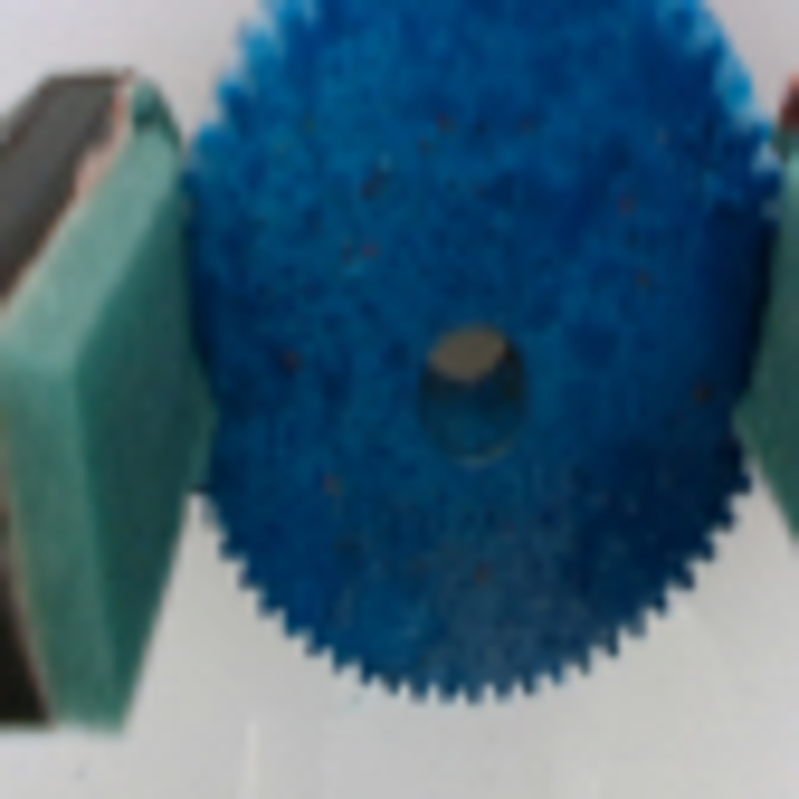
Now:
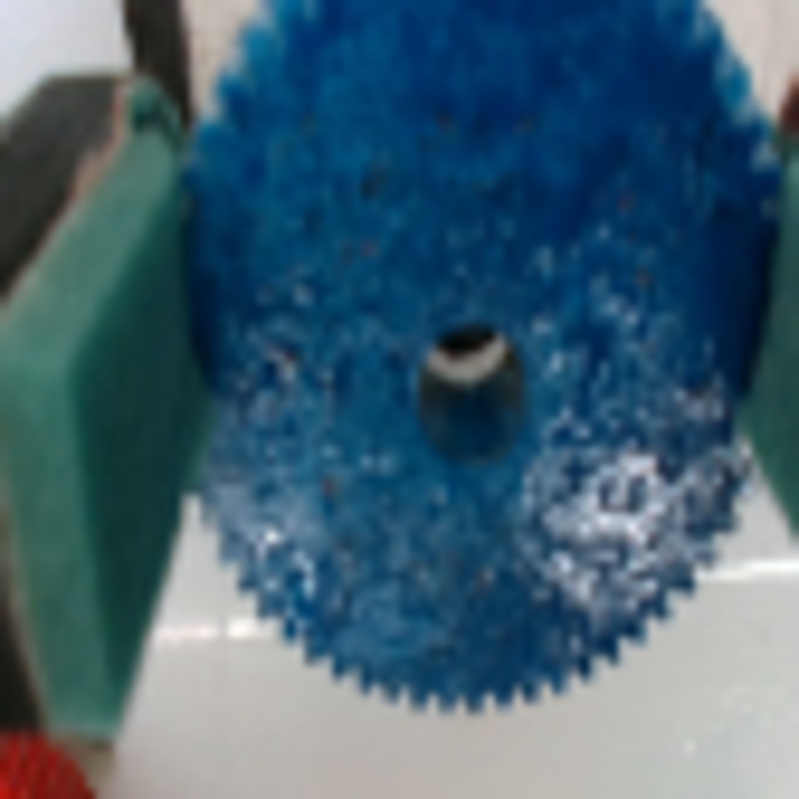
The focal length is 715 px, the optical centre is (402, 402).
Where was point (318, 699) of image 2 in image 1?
out of view
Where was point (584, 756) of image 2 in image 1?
out of view
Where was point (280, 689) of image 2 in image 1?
out of view
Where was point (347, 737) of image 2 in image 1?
out of view
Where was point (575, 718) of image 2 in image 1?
out of view
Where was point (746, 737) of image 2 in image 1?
out of view
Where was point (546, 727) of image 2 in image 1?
out of view
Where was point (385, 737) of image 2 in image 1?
out of view
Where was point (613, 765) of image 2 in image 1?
out of view
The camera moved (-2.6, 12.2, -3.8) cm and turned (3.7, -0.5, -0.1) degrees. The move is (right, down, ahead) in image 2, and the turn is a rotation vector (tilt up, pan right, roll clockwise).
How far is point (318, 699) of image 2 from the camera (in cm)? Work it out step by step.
Match in image 1: out of view, so can't triangulate
Depth ≈ 40.7 cm
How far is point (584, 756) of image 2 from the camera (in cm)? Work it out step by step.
Match in image 1: out of view, so can't triangulate
Depth ≈ 41.2 cm
